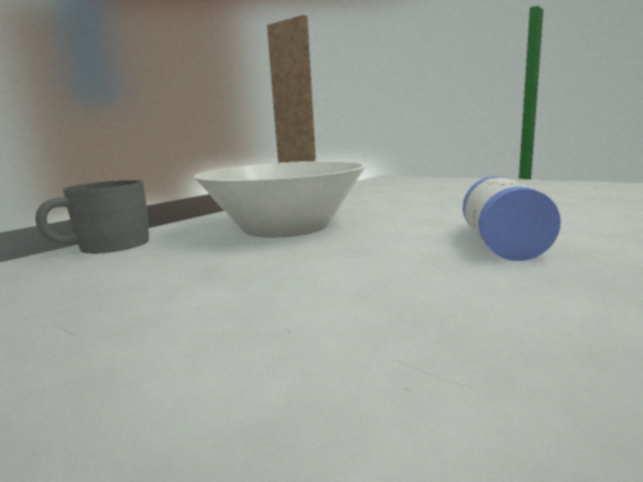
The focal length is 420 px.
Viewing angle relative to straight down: 75 degrees
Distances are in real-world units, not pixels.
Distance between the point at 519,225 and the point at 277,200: 0.22 metres
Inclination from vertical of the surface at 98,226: 4 degrees
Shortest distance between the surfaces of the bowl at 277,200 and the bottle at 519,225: 0.11 metres
